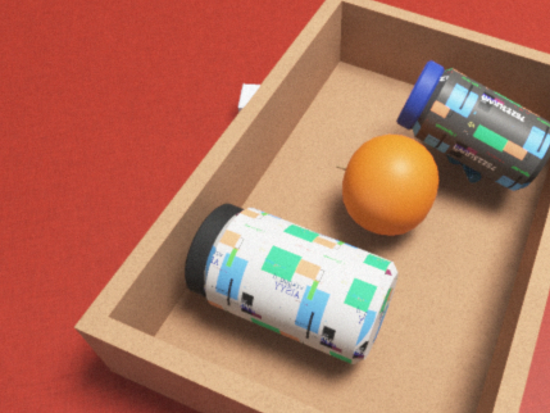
Would the jar at (291, 280) be more than 19 centimeters from the camera in this shot? Reply YES or NO. Answer: YES.
What's the range from the camera to the surface at (458, 172), in cm? Answer: 50.6
Tell me which of the surface at (485, 303) and the surface at (273, 398) sits nearer to the lens. Answer: surface at (273, 398)
What's the as-the-crow-flies distance from the surface at (413, 269) to the jar at (291, 280), in cm? Answer: 12.6
Does the surface at (116, 331) appear closer to the camera than the surface at (413, 269) in this picture? Reply YES or NO. Answer: YES.
